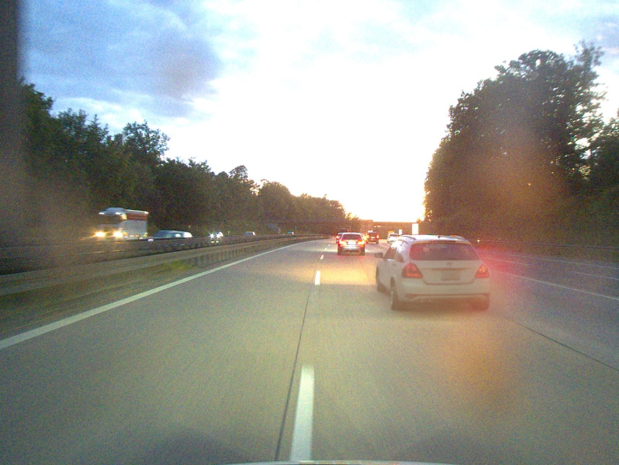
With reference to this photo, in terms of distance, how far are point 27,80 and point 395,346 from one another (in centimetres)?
910

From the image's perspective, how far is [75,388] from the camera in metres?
6.06

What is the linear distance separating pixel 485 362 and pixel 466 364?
1.02ft

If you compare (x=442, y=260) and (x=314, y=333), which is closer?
(x=314, y=333)

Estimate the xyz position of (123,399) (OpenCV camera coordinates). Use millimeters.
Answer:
(-1660, 1420, 5597)

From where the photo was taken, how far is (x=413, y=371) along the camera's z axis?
6.81 metres

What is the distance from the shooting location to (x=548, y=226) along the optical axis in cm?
6462

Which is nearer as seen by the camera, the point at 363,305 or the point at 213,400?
the point at 213,400

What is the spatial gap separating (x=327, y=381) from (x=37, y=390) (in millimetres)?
2785

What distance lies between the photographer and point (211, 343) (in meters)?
8.41

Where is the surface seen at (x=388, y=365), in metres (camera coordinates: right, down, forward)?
(0.91, 1.45, 7.15)

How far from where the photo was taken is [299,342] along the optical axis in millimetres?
8553

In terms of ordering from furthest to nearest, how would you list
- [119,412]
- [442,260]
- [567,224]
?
[567,224] → [442,260] → [119,412]

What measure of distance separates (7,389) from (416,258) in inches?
260

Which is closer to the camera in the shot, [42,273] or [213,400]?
[213,400]

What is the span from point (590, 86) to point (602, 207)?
3319 centimetres

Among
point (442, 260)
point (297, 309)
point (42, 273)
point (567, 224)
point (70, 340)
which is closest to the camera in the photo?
point (70, 340)

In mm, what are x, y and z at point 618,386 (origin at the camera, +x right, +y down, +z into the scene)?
(3101, 1470, 6253)

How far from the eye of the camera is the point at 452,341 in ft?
28.7

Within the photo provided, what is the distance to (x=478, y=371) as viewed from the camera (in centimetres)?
689

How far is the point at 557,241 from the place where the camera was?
1938 inches

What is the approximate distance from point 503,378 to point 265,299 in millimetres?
8021

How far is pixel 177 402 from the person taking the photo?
219 inches
